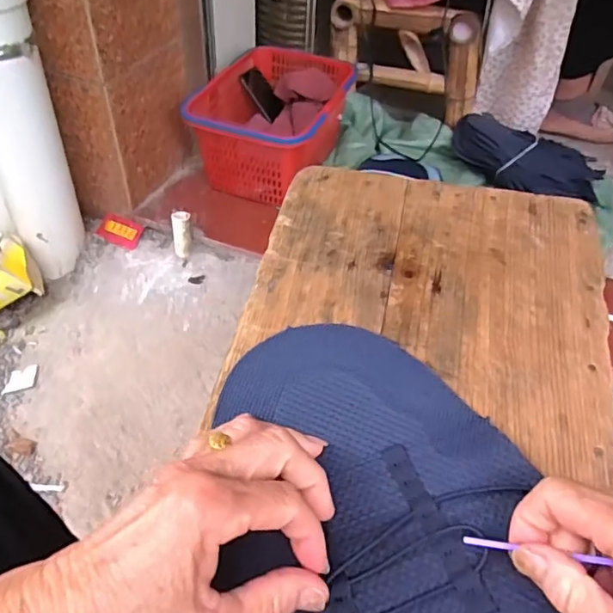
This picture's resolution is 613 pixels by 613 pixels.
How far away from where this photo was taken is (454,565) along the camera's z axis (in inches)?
10.90

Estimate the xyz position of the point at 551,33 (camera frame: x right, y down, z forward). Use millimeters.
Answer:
(457, -510, 1032)

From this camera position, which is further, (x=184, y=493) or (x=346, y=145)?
(x=346, y=145)

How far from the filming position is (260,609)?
0.236 m

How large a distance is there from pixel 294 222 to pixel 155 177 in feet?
2.273

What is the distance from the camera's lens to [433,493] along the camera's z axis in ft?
0.978

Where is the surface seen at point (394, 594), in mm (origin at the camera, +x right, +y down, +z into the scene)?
(43, 143, 271)

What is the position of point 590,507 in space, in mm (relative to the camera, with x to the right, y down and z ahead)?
(122, 87, 236)

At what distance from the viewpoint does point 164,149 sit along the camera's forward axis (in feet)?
3.415

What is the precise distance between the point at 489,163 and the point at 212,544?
3.259ft

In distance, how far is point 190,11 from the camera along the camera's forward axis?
37.26 inches

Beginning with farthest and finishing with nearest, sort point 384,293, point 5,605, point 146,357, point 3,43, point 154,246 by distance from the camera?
point 154,246 → point 146,357 → point 3,43 → point 384,293 → point 5,605

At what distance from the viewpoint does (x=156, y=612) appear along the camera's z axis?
0.214m

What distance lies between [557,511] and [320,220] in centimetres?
26.3

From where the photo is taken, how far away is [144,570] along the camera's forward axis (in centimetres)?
21.7

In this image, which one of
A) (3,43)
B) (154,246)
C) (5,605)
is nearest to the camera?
(5,605)

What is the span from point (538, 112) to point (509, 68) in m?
0.104

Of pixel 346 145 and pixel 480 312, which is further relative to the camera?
pixel 346 145

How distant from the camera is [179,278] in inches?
37.37

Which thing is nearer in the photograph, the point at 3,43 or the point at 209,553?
the point at 209,553

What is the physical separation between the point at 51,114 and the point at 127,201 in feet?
0.646

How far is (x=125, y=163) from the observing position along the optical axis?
3.127 ft

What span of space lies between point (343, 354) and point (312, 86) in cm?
86.3
